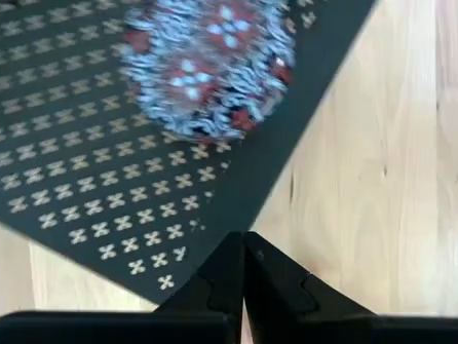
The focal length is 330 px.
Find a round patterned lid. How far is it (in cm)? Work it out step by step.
Location: (207, 51)
Edges: (125, 70), (290, 70)
Apparent size = 290 - 125 = 165 px
True size ≈ 6.1 cm
Distance = focal length × true size / apparent size = 330 × 6.1 / 165 = 12.2 cm
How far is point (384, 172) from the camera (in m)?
0.310
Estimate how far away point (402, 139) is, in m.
0.309
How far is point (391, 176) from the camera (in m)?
0.310
